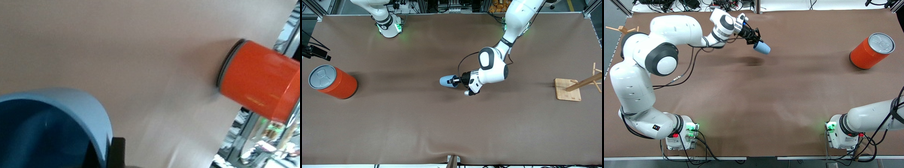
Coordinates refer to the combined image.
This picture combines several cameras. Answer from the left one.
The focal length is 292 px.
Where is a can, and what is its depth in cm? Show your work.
Position in the image: (264, 81)
Opposite edges: (250, 110), (277, 52)
Span in pixels = sqrt((277 - 250)**2 + (110 - 52)**2) = 64 px
Real span ~ 17.7 cm
Depth = focal length * real span / span in pixels = 292 * 17.7 / 64 = 80.8 cm
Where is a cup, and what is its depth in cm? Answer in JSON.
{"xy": [32, 135], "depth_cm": 20.6}
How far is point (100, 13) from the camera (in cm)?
37.0
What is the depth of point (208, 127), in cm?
102.5
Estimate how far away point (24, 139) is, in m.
0.196
